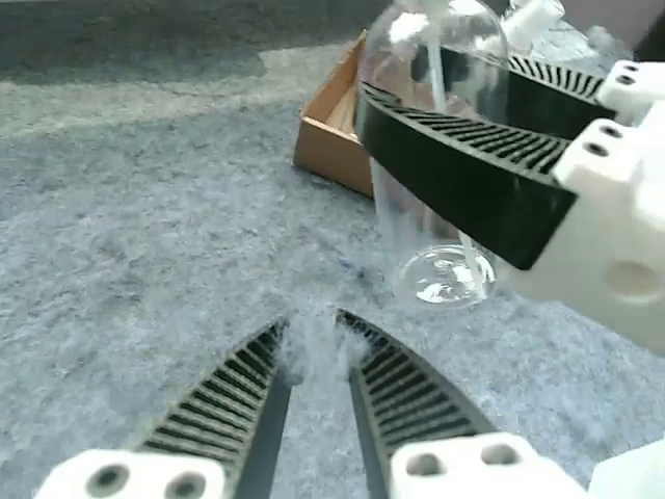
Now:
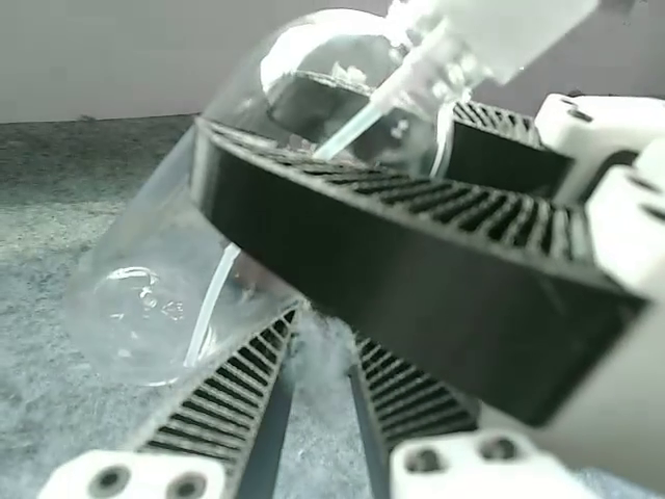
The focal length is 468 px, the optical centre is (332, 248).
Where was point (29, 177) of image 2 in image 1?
[118, 54]
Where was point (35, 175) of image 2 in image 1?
[123, 52]
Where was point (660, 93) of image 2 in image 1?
out of view
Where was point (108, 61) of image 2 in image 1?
out of view
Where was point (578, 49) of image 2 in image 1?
out of view
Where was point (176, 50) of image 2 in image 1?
out of view
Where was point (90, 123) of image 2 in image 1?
out of view
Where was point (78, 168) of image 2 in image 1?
[161, 47]
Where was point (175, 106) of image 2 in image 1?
out of view
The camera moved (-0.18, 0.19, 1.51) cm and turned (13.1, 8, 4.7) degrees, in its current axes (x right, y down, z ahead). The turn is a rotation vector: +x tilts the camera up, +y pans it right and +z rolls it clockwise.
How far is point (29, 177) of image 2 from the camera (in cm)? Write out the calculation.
In image 1: (118, 54)
Lens distortion: small
With the camera's turn undone = (118, 54) rotated by (-13.1, -8, -4.7) degrees = (38, 181)
Disparity in x = 38 - 29 = 9 px, too small to triangulate
Depth by eye ≈ 37.7 cm
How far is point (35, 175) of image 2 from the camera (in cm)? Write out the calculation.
In image 1: (123, 52)
Lens distortion: small
With the camera's turn undone = (123, 52) rotated by (-13.1, -8, -4.7) degrees = (44, 179)
Disparity in x = 44 - 35 = 9 px, too small to triangulate
Depth by eye ≈ 38.0 cm
